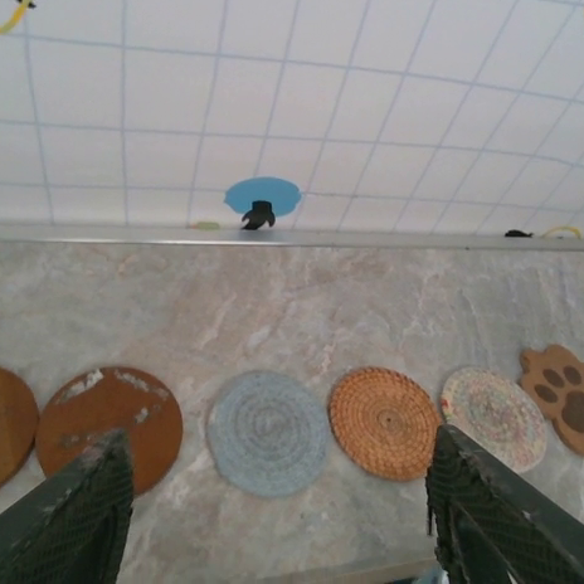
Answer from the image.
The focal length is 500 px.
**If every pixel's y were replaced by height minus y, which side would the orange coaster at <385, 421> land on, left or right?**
right

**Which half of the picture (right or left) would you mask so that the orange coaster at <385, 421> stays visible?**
left

